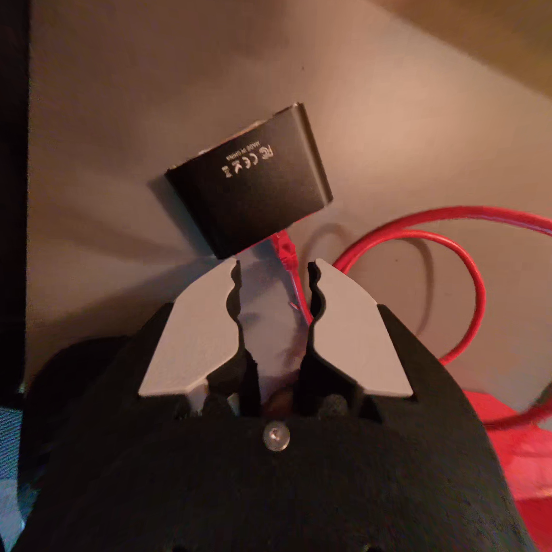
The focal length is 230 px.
estimated depth of the point at column 279, row 469	2 in
estimated depth of the point at column 124, row 57	4 in
estimated depth of the point at column 511, row 492	6 in
estimated depth of the point at column 98, row 340	6 in
estimated depth of the point at column 65, row 155	4 in
